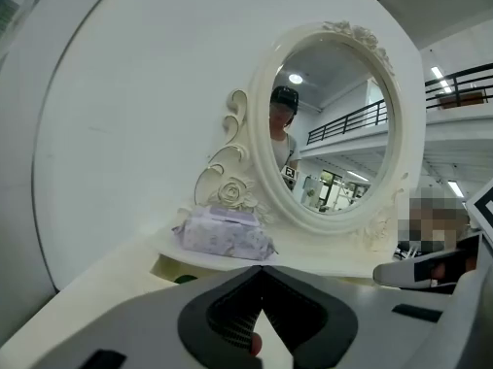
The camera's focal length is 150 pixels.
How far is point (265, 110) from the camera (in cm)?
29.6
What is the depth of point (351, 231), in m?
0.399
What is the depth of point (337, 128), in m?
4.675
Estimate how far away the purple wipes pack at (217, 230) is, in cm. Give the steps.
Actual size ≈ 15.0 cm
Opposite edges: (180, 225), (270, 238)
Apparent size = sqrt((270 - 180)^2 + (238 - 225)^2) = 91 px
Depth = focal length * actual size / apparent size = 150 * 15.0 / 91 = 24.7 cm
